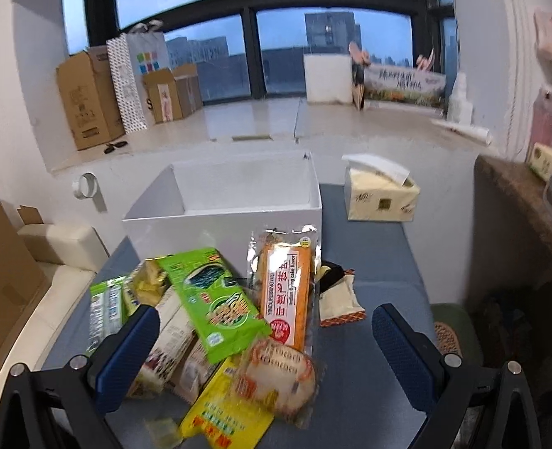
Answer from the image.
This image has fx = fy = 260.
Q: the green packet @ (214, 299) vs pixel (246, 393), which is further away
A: green packet @ (214, 299)
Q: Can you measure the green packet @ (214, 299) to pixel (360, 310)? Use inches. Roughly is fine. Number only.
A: 7
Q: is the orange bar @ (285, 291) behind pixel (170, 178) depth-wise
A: no
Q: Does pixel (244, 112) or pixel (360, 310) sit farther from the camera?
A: pixel (244, 112)
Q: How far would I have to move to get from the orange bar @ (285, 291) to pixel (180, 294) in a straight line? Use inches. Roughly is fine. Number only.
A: 5
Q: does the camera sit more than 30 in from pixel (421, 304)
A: no
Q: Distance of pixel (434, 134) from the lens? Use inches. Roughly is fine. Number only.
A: 21
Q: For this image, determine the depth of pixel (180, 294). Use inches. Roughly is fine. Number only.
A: 10
